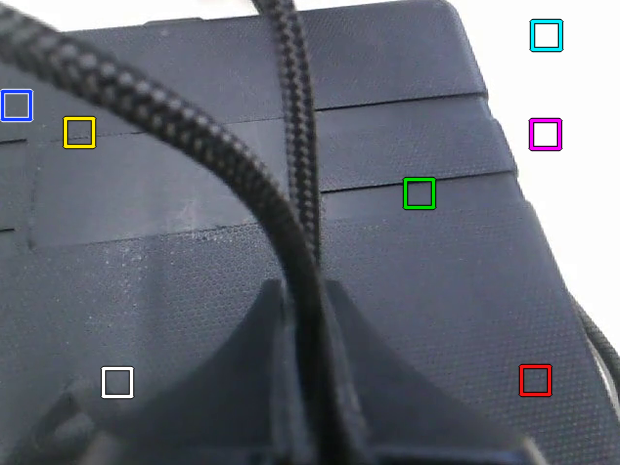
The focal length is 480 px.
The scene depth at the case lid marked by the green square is 17.5 centimeters.
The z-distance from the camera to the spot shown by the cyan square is 29.2 centimeters.
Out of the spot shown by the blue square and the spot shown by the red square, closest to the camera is the spot shown by the red square.
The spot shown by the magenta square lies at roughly 26.2 centimeters from the camera.
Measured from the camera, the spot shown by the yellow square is 18.5 centimeters away.
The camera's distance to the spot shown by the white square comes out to 14.9 centimeters.
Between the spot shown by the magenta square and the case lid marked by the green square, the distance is 13.0 centimeters.
